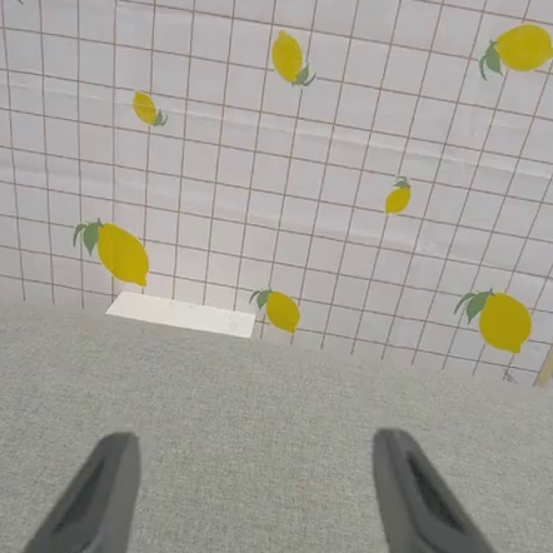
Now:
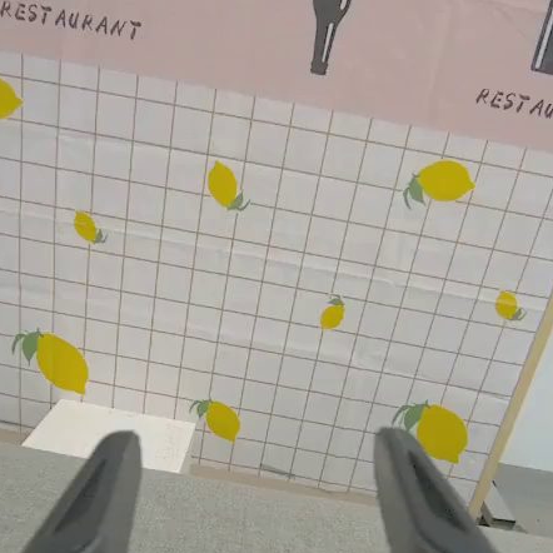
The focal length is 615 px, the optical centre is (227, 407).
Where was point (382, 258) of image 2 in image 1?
[453, 135]
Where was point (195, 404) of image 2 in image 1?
[255, 295]
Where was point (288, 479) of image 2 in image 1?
[346, 370]
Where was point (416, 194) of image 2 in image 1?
[492, 63]
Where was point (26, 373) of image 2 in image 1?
[88, 265]
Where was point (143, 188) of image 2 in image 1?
[204, 63]
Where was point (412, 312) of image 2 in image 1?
[481, 193]
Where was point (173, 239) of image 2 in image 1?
[235, 119]
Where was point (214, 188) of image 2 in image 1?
[278, 61]
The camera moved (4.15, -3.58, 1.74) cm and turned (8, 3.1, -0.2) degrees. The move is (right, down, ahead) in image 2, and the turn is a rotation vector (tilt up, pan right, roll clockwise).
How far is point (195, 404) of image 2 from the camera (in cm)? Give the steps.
In image 1: (255, 295)
Lens distortion: small
Without the rotation = (255, 295) rotated by (-8, -3.1, 0.2) degrees = (222, 382)
Parallax in x = 222 - 195 = 27 px
Pixels from centre = 222 - 227 = -5 px
Depth = (focal length · move right - pixels from centre · move ahead) / parallax = (615 · 4.15 - (-5) · 1.74) / 27 = (2552.25 - (-8.7)) / 27 = 2560.95 / 27 = 94.8 cm
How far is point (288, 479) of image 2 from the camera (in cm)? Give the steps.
In image 1: (346, 370)
Lens distortion: small
Without the rotation = (346, 370) rotated by (-8, -3.1, 0.2) degrees = (312, 456)
Parallax in x = 312 - 288 = 24 px
Pixels from centre = 312 - 227 = 85 px
Depth = (focal length · move right - pixels from centre · move ahead) / parallax = (615 · 4.15 - 85 · 1.74) / 24 = (2552.25 - 147.9) / 24 = 2404.35 / 24 = 100.2 cm
